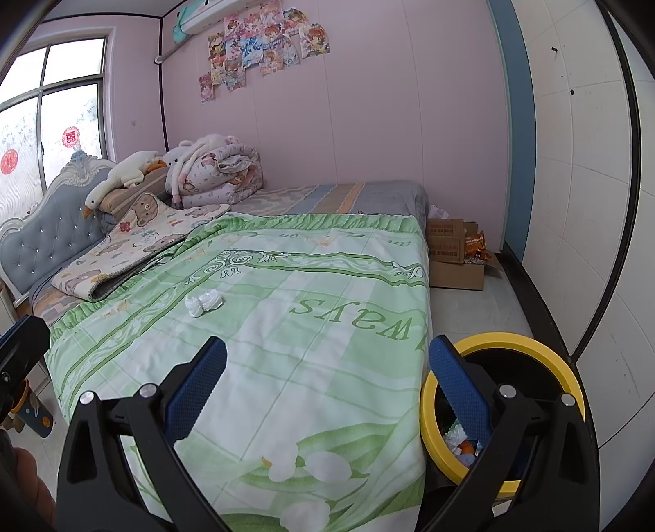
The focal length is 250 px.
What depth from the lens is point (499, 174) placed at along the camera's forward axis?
130.6 cm

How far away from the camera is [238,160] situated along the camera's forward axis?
152.6 cm

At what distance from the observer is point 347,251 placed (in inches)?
25.84

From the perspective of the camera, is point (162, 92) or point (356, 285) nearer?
point (356, 285)

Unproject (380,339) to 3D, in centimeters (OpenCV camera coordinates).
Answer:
(8.3, 11.9, 38.7)

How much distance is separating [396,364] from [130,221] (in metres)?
1.738

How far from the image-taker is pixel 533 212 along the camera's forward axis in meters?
0.978

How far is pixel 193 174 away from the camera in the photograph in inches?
54.19

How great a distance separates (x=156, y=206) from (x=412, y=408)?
1.795 m

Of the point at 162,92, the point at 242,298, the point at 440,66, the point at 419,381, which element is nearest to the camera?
the point at 419,381

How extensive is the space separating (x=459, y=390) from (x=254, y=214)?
1276 millimetres

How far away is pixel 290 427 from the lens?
24.8 cm

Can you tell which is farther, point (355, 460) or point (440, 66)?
point (440, 66)

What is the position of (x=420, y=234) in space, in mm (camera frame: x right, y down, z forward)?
(291, -101, 767)

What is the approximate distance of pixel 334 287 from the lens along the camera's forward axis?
0.519 metres

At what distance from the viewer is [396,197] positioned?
1170 mm

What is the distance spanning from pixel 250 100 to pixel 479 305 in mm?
2137

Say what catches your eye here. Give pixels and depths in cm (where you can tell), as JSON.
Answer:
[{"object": "white wardrobe", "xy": [586, 184]}, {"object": "folded bear-print blanket", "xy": [135, 246]}, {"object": "crumpled white tissue", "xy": [204, 302], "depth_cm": 48.2}, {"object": "yellow-rimmed trash bin", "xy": [569, 381]}]
